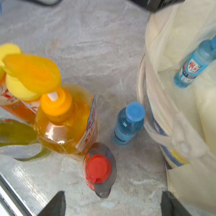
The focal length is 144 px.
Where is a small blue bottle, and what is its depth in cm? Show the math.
Location: (201, 59)
Endpoints: (194, 50), (209, 65)
Apparent size = √((209 - 194)² + (65 - 50)²) = 21 px
True size ≈ 4.7 cm
Distance = focal length · true size / apparent size = 144 · 4.7 / 21 = 32.2 cm
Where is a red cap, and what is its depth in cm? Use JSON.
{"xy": [99, 168], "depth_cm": 16.1}
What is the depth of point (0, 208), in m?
0.313
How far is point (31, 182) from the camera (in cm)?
33.3
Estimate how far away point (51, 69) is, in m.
0.128
